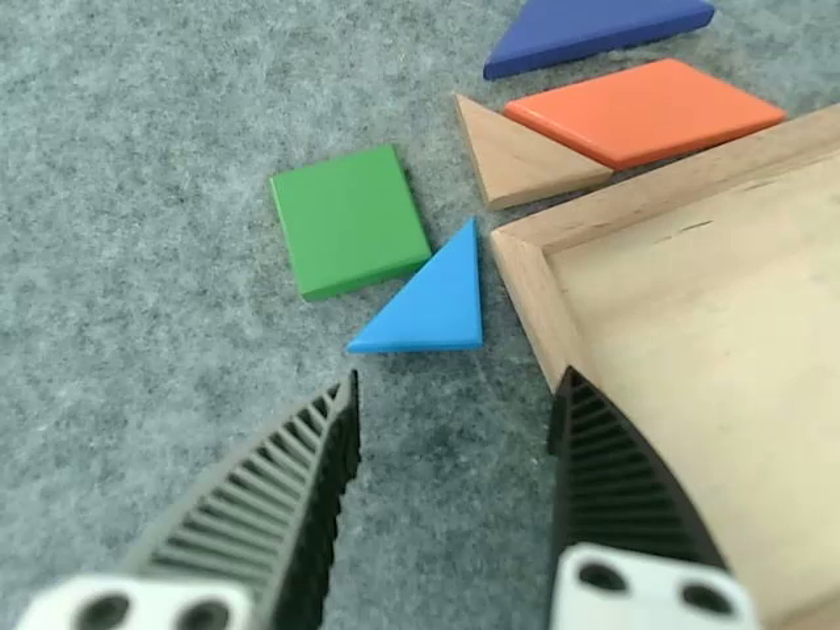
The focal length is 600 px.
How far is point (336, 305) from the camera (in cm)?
14.2
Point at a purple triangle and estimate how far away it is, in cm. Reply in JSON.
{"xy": [597, 25], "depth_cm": 16.1}
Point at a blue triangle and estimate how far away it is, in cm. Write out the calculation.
Position in the image: (431, 309)
Opposite edges: (408, 282), (475, 347)
Size in the image = √((475 - 408)² + (347 - 282)²) = 93 px
Actual size ≈ 2.1 cm
Distance from the camera = focal length × actual size / size in the image = 600 × 2.1 / 93 = 13.5 cm
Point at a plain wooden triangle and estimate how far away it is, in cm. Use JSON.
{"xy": [520, 158], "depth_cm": 14.8}
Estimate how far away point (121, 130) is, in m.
0.15
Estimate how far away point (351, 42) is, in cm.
16.1
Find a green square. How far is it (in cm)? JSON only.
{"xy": [349, 219], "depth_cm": 14.1}
